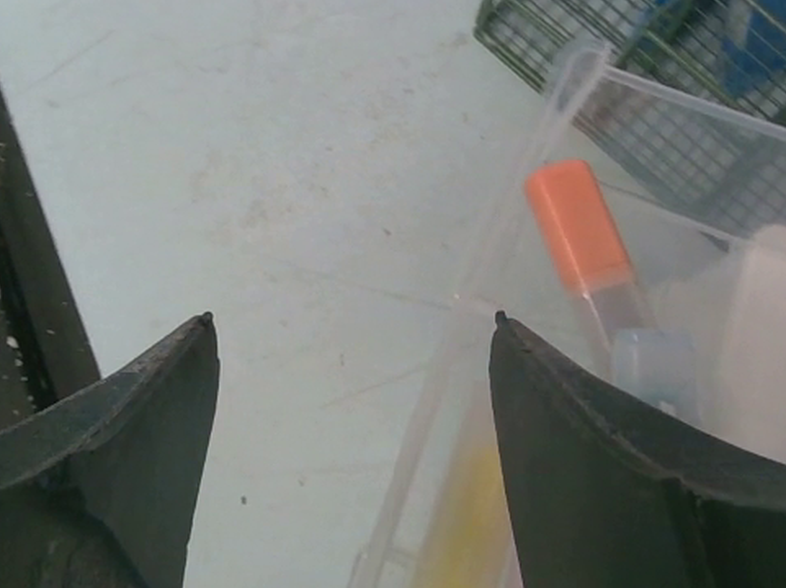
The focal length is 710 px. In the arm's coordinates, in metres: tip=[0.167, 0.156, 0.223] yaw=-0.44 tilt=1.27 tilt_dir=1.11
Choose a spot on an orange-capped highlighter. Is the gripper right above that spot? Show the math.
Orange-capped highlighter: pixel (564, 193)
Going straight down, the gripper lands at: (325, 444)
Offset right in the image ≈ 0.074 m
Offset up in the image ≈ 0.064 m
Image right, in the arm's axes = (cos(yaw), sin(yaw)) = (cos(-0.44), sin(-0.44)) = (0.905, -0.426)
Image up, in the arm's axes = (-sin(yaw), cos(yaw)) = (0.426, 0.905)
Move = offset right · image right + offset up · image up = 0.074 · (0.905, -0.426) + 0.064 · (0.426, 0.905) = (0.094, 0.026) m
Target = tip + move = (0.167, 0.156) + (0.094, 0.026) = (0.261, 0.182) m
Distance to move = √(0.094² + 0.026²) = 0.098 m
Lined up (within 0.02 m)? 0.098 ≥ 0.02, so no
